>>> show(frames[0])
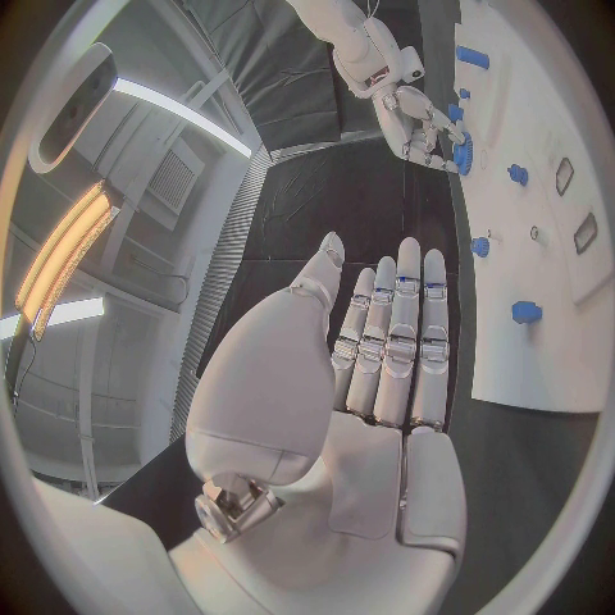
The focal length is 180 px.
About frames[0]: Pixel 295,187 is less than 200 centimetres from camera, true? Yes
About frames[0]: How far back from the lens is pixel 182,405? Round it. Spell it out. One hundred twenty-two centimetres
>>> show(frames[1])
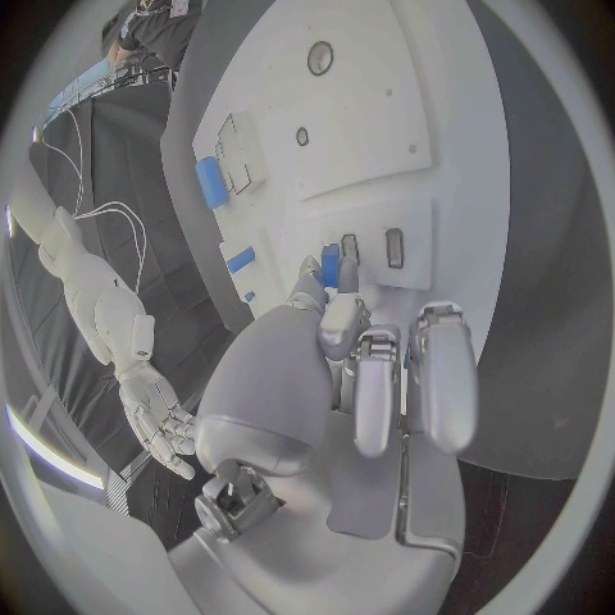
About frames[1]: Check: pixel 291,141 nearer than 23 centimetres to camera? Yes
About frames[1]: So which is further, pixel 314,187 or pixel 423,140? Pixel 314,187
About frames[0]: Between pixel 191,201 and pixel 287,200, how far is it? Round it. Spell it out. One hundred forty-three centimetres
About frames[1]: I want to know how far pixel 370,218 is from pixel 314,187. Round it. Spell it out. Five centimetres
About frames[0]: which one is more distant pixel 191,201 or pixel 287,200 Pixel 191,201
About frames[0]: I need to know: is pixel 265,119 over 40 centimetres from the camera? Yes
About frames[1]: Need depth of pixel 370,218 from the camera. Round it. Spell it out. Eleven centimetres
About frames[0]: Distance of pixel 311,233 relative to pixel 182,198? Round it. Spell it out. One hundred seventy-eight centimetres
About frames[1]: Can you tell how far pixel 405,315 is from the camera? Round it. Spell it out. Fourteen centimetres
